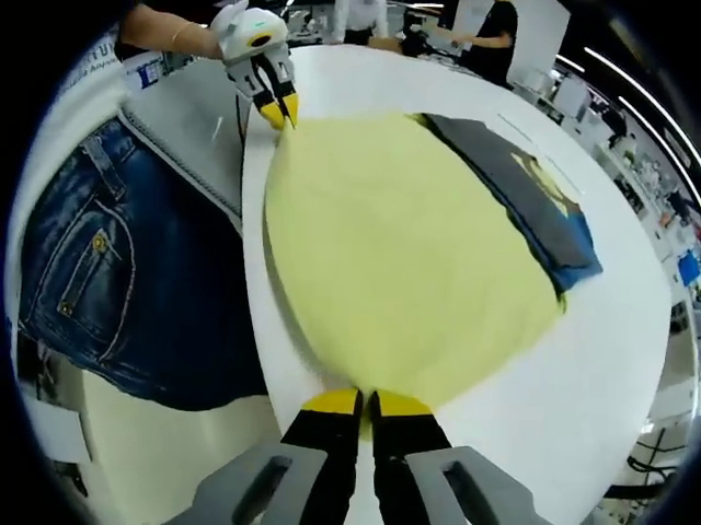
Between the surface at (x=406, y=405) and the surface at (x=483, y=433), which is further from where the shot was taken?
surface at (x=483, y=433)
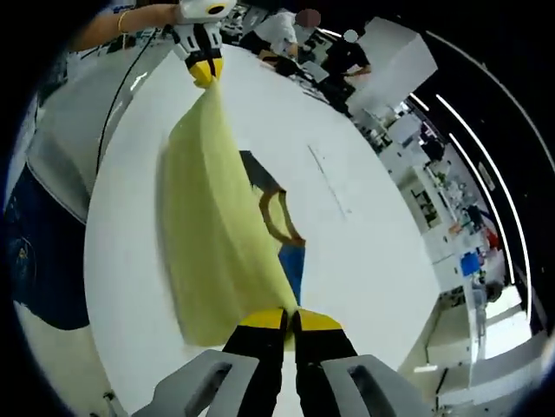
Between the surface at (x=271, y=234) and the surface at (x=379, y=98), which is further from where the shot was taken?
surface at (x=379, y=98)
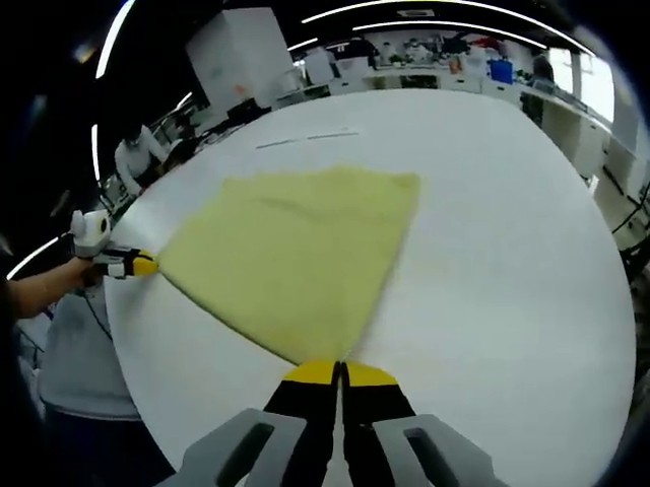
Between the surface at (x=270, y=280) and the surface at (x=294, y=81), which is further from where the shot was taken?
surface at (x=294, y=81)
